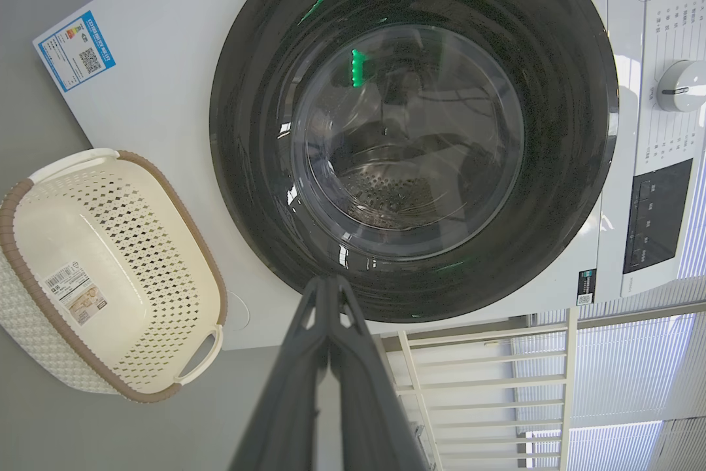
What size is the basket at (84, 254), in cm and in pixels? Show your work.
Physical span: about 27.9 cm
Edge pixels: (29, 177), (179, 387)
Apparent span = sqrt((179 - 29)^2 + (387 - 177)^2) = 258 px
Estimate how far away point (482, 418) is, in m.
1.698
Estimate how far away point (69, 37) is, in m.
0.402
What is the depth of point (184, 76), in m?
0.401
